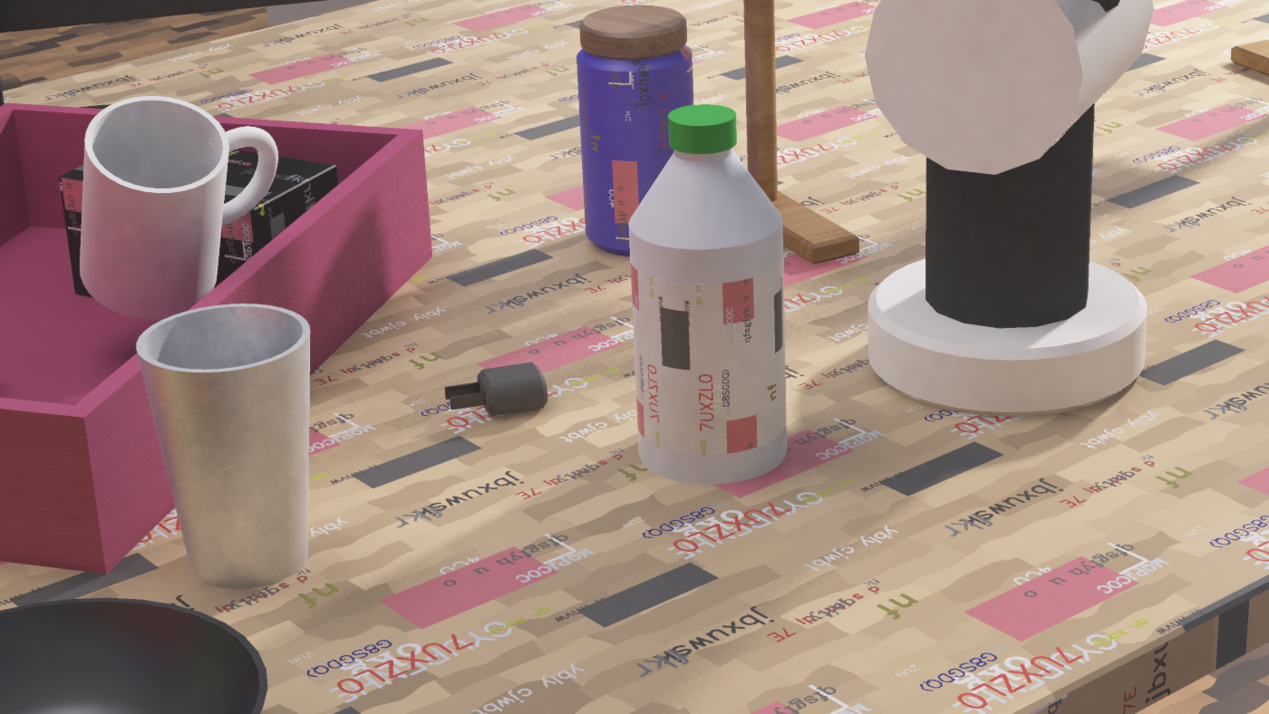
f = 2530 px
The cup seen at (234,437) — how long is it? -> 12.1 centimetres.
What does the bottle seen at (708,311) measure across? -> 6.8 centimetres.
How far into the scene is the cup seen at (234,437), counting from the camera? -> 104.1 centimetres.
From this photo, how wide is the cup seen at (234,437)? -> 6.1 centimetres.
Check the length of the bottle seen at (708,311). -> 17.2 centimetres.
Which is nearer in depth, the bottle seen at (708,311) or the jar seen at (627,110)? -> The bottle.
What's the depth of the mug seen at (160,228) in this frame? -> 121.8 centimetres.
